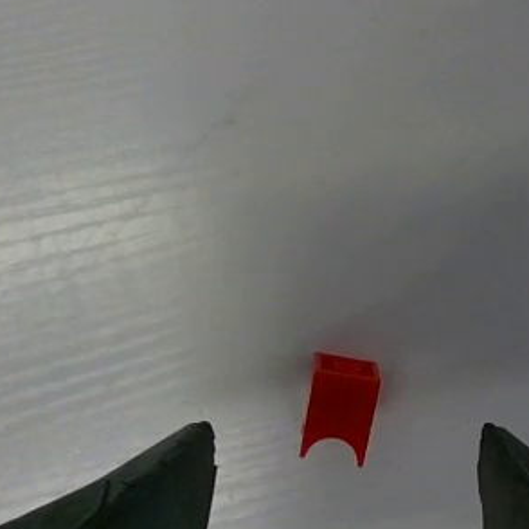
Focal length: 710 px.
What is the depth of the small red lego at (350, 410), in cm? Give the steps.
Real size ≈ 1.6 cm
Endpoints: (308, 404), (374, 414)
Size in pixels = √((374 − 308)² + (414 − 404)²) = 67 px
Distance = focal length × real size / size in pixels = 710 × 1.6 / 67 = 17.0 cm
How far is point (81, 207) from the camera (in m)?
0.16
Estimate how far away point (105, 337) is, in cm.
17.3
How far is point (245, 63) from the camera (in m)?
0.16
